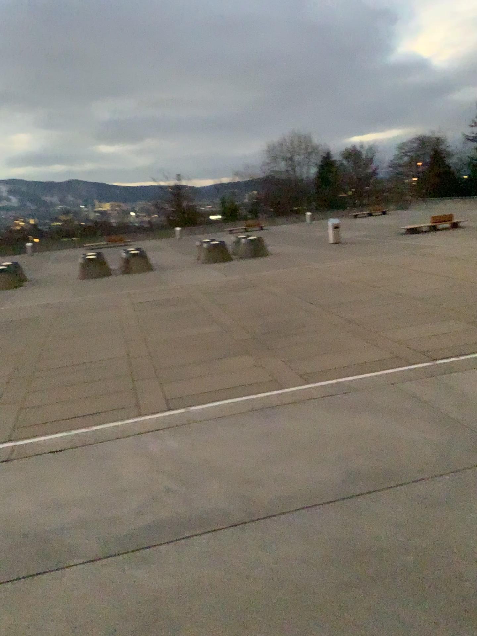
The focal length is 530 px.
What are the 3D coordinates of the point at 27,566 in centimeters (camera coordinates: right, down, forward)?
(-100, 122, 253)

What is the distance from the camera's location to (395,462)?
3.13 meters

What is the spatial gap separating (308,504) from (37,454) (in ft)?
6.66

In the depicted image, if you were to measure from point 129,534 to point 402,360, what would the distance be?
3.11 meters

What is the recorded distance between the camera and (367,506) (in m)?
2.71

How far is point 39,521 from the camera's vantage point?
9.48ft

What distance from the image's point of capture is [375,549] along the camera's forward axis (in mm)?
2393

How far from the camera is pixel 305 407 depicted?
416 centimetres

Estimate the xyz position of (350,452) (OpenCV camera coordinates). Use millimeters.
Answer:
(708, 886, 3316)

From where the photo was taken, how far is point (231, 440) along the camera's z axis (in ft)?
12.1

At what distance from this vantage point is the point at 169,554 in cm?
251

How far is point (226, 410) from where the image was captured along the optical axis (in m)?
4.27

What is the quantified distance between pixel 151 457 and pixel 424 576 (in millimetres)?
1915

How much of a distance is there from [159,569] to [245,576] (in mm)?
409

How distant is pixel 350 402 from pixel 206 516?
1.75 meters

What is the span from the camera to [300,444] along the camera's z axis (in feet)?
11.5

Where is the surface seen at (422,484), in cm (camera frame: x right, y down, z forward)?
(100, 94, 286)
